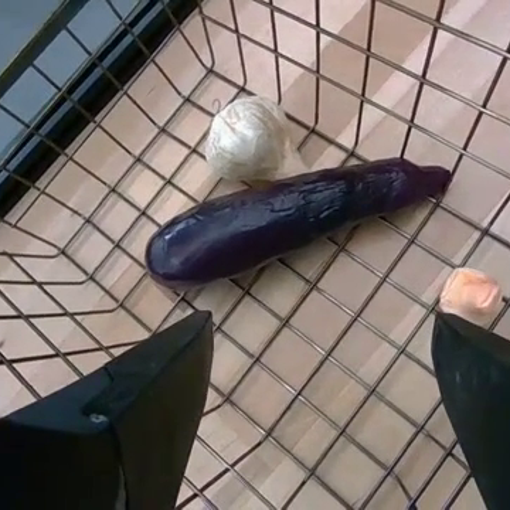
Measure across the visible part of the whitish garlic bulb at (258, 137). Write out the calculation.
True span ≈ 5.0 cm
Edge pixels: (204, 150), (292, 129)
Span in pixels = √((292 − 204)² + (150 − 129)²) = 90 px
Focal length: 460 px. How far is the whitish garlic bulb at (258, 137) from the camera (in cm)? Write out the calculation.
Distance from the camera = focal length × true span ÷ span in pixels = 460 × 5.0 ÷ 90 = 25.6 cm
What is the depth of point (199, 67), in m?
0.308
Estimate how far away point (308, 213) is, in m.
0.226
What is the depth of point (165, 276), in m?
0.237
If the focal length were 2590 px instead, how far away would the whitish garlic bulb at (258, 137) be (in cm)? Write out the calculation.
Distance from the camera = focal length × true span ÷ span in pixels = 2590 × 5.0 ÷ 90 = 143.9 cm
